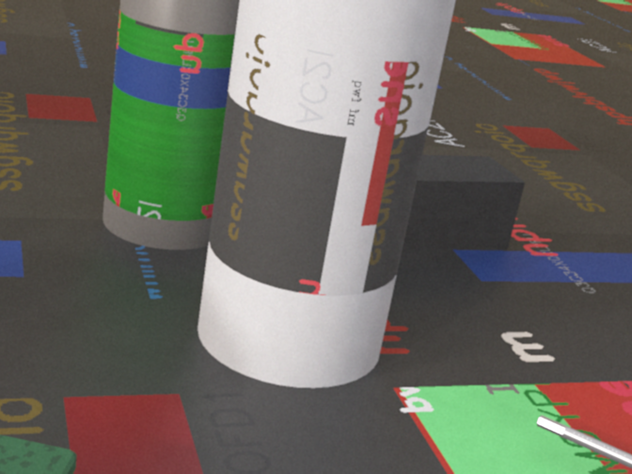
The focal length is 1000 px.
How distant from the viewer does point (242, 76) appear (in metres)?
0.353

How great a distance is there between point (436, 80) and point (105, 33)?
529 mm

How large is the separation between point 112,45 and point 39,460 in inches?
22.60

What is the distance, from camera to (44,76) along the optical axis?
693mm

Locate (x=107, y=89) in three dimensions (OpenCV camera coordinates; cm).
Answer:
(-14.3, -10.1, 68.8)

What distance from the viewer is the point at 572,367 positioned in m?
0.432

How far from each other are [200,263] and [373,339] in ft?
0.357

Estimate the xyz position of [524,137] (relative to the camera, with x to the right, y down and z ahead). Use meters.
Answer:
(0.154, -0.074, 0.745)

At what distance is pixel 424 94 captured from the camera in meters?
0.353

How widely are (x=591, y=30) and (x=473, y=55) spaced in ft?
1.019

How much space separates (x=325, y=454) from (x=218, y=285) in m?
0.079

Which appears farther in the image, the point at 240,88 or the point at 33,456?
the point at 240,88

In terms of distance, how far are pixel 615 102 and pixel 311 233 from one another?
61.2cm

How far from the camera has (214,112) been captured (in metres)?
0.454

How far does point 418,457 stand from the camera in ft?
1.159

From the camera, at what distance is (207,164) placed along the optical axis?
463mm

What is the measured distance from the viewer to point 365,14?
326mm

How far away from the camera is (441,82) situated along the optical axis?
860 mm

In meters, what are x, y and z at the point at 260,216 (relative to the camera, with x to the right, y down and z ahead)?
(-0.020, -0.007, 0.360)
